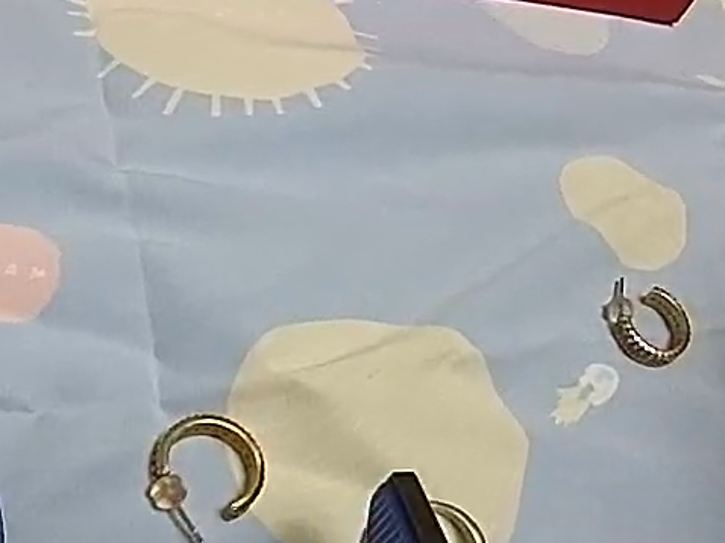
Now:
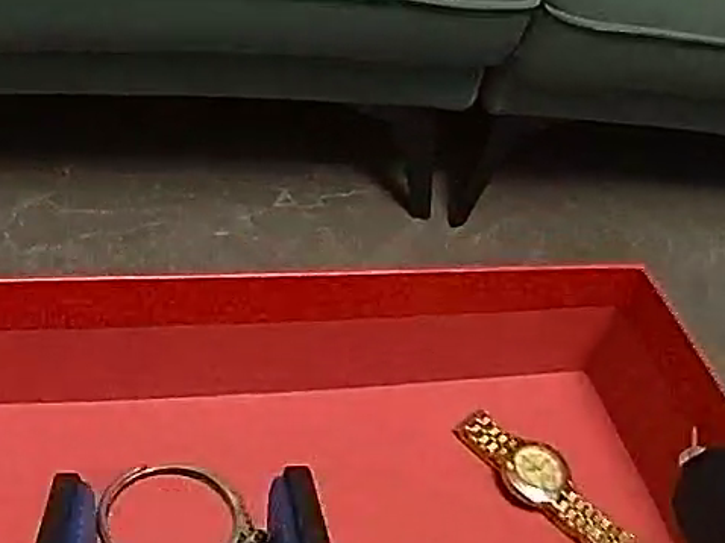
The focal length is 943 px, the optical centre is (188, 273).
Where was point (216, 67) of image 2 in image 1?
out of view
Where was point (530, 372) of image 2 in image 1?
out of view
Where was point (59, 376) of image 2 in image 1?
out of view
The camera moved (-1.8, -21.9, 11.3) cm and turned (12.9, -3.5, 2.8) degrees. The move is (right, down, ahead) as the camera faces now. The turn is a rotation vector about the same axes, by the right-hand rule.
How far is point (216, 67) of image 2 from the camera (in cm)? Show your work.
Match in image 1: out of view, so can't triangulate
Depth by eye ≈ 76.5 cm
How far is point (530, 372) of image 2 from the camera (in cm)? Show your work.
Match in image 1: out of view, so can't triangulate
Depth by eye ≈ 29.9 cm
